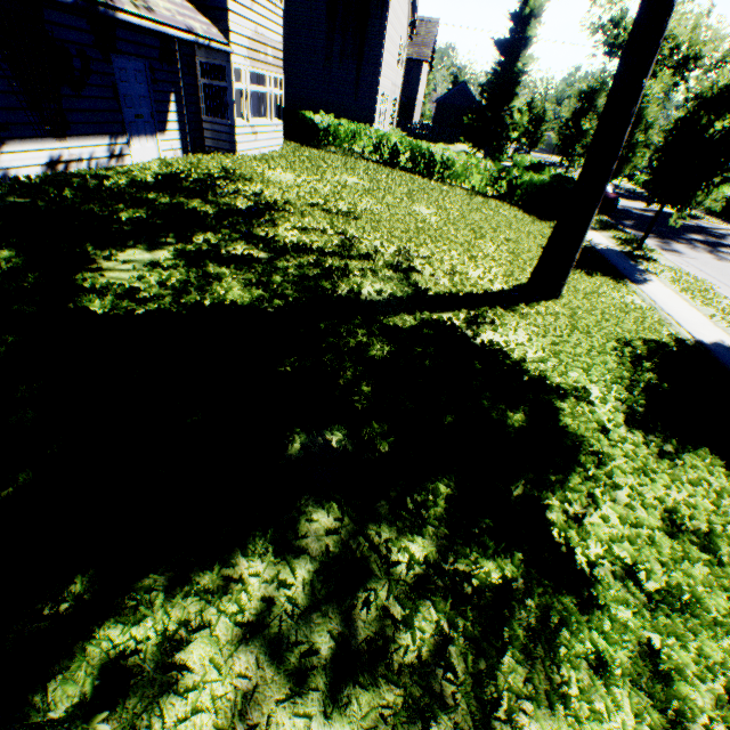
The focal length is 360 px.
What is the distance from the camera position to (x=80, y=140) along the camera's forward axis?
26.6 feet

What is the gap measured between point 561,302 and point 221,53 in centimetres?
1209

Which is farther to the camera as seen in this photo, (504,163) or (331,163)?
(504,163)

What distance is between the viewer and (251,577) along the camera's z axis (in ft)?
7.86

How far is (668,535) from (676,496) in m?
0.88

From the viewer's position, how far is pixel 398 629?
7.68ft

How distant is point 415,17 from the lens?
26.0 m

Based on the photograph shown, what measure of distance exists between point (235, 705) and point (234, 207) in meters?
8.58

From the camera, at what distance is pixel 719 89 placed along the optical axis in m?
12.3

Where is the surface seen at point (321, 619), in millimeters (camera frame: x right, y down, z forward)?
(-280, 1626, 2328)

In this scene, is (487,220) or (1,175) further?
(487,220)

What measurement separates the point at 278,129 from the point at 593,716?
18.1m

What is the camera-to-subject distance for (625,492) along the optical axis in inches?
159

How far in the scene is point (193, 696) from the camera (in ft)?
6.23

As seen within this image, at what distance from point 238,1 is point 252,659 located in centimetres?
1529

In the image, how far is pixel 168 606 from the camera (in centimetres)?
210

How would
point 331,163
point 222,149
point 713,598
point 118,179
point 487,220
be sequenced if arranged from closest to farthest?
point 713,598
point 118,179
point 222,149
point 487,220
point 331,163

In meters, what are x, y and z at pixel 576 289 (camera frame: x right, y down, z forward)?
(5.71, -2.05, 9.84)

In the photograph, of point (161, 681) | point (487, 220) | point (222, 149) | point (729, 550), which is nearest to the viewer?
point (161, 681)

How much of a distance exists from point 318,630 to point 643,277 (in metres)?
14.8

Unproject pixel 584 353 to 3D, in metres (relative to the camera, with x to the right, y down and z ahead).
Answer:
(4.12, -0.22, 6.84)

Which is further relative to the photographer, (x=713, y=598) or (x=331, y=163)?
(x=331, y=163)

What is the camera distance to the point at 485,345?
19.1 ft
